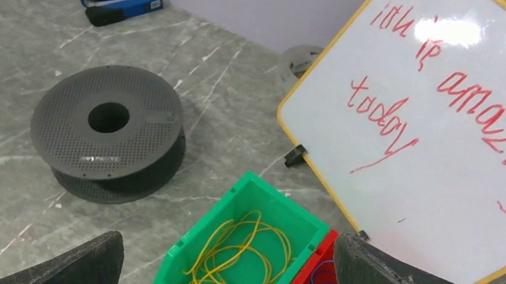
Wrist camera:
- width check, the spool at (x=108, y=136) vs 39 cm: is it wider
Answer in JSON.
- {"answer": false}
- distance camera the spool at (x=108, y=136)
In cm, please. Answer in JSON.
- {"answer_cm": 47.6}
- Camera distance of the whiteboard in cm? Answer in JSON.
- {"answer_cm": 41.4}
